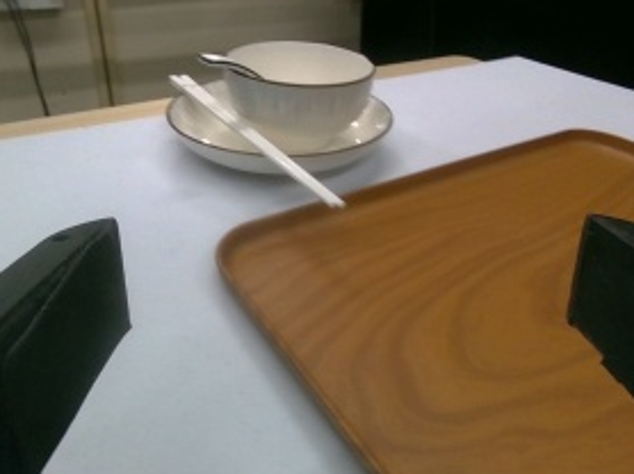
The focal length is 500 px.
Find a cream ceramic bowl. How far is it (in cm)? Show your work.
Pixel: (306, 99)
Edges: (231, 96), (368, 96)
Size in the image = 368 - 231 = 137 px
Physical size ≈ 9.9 cm
Distance = focal length · physical size / size in the image = 500 · 9.9 / 137 = 36.1 cm
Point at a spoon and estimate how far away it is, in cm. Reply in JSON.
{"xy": [213, 60], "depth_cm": 32.5}
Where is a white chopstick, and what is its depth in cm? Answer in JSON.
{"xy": [304, 178], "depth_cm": 29.7}
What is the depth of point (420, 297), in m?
0.26
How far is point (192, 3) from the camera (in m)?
1.57
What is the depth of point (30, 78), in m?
1.38
